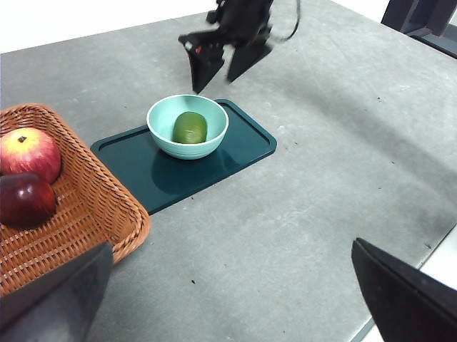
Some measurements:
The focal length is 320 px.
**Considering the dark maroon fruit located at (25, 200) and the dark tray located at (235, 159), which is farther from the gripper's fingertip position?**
the dark tray

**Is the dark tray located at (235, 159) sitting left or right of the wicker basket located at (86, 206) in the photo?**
right

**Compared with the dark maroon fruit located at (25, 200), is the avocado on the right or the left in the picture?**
right

